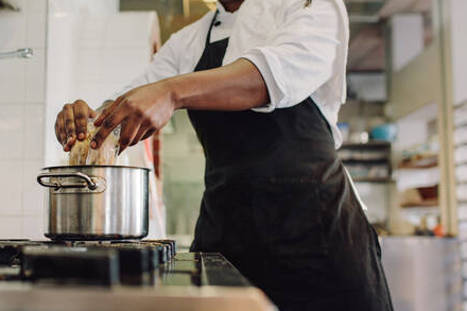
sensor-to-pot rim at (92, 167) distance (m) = 1.79
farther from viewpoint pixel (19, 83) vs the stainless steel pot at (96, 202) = pixel (19, 83)
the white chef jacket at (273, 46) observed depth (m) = 1.99
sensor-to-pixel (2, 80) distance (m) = 2.98
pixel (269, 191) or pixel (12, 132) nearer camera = pixel (269, 191)
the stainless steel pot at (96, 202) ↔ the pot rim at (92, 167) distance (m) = 0.07
